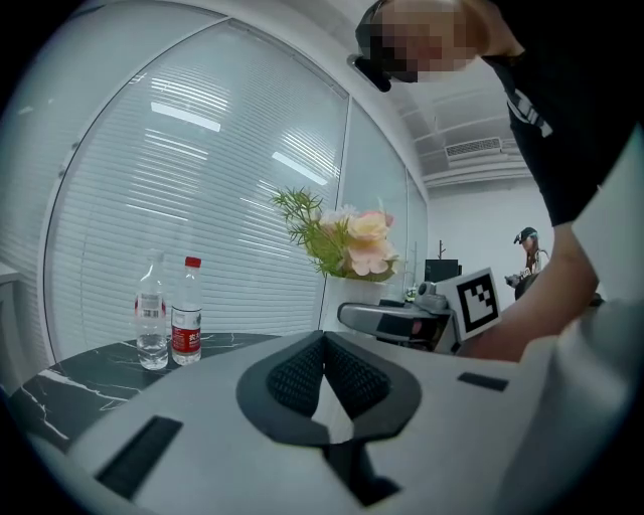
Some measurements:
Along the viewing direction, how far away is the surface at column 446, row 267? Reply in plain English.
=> Looks like 1.28 meters.
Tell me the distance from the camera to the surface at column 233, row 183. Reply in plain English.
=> Around 0.47 meters.
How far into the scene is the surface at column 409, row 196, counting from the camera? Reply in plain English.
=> It's 1.54 meters away.
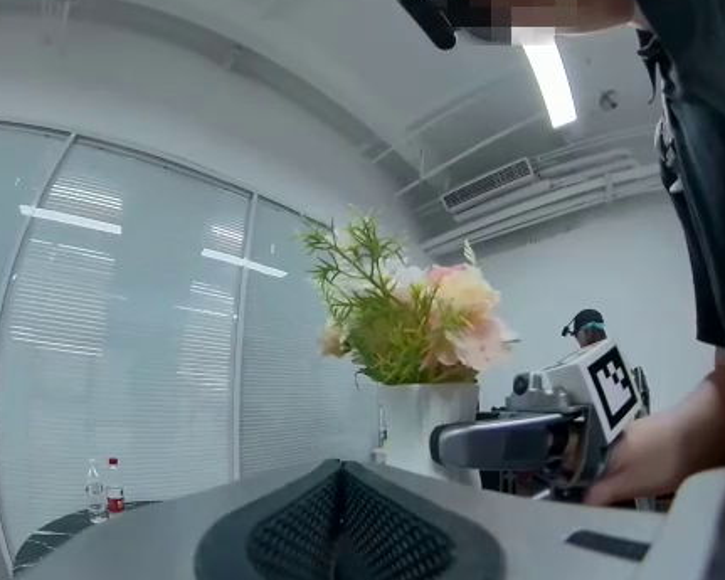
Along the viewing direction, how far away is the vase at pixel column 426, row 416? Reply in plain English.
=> Looks like 0.13 meters.
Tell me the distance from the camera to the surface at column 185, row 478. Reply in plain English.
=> Around 0.78 meters.
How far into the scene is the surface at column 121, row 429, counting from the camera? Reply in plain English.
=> It's 0.68 meters away.
